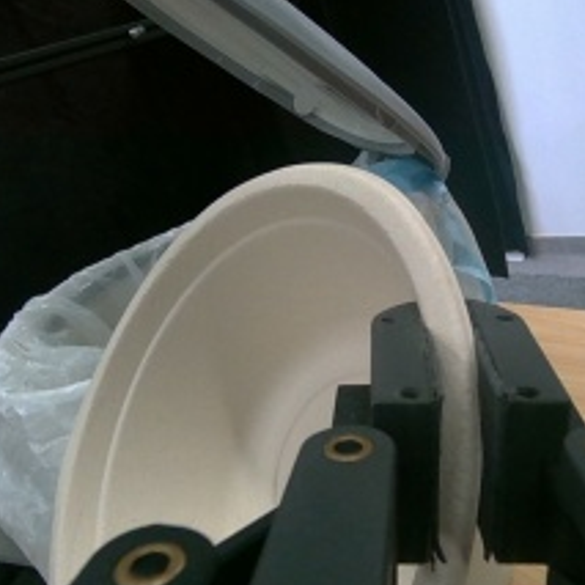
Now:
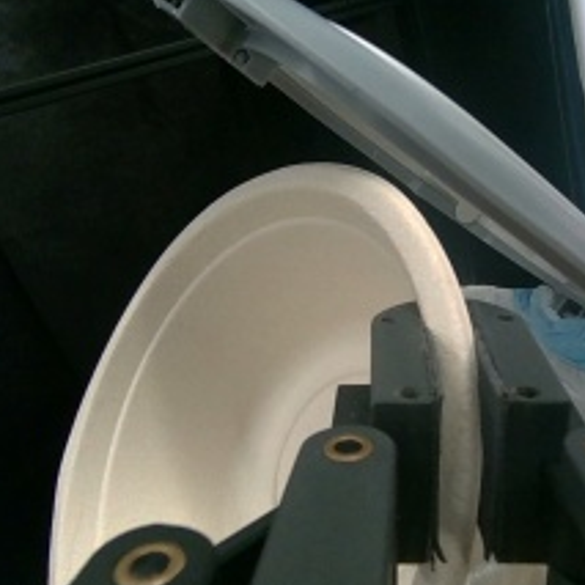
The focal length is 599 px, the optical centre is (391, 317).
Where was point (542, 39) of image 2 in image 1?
[443, 22]
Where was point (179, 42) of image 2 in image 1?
[84, 37]
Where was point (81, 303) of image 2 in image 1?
[5, 301]
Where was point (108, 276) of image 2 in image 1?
[32, 272]
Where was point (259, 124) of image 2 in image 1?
[175, 117]
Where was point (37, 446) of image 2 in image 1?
out of view
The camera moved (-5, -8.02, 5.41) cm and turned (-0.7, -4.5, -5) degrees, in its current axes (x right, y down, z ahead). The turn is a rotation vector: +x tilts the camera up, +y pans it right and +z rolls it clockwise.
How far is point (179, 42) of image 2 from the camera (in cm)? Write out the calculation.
Same point in image 1: (84, 37)
Lens distortion: small
Without the rotation = (84, 37) rotated by (0.7, 4.5, 5) degrees = (164, 15)
Parallax in y = 15 - 42 = -27 px
Pixels from centre = 15 - 317 = -302 px
Depth = (focal length · move down - pixels from centre · move ahead) / parallax = (599 · (-8.02) - (-302) · 5.41) / (-27) = (-4803.98 - (-1633.82)) / (-27) = -3170.16 / (-27) = 117.4 cm
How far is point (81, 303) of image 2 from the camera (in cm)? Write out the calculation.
Same point in image 1: (5, 301)
Lens distortion: small
Without the rotation = (5, 301) rotated by (0.7, 4.5, 5) degrees = (71, 264)
Parallax in y = 264 - 303 = -39 px
Pixels from centre = 264 - 317 = -53 px
Depth = (focal length · move down - pixels from centre · move ahead) / parallax = (599 · (-8.02) - (-53) · 5.41) / (-39) = (-4803.98 - (-286.73)) / (-39) = -4517.25 / (-39) = 115.8 cm
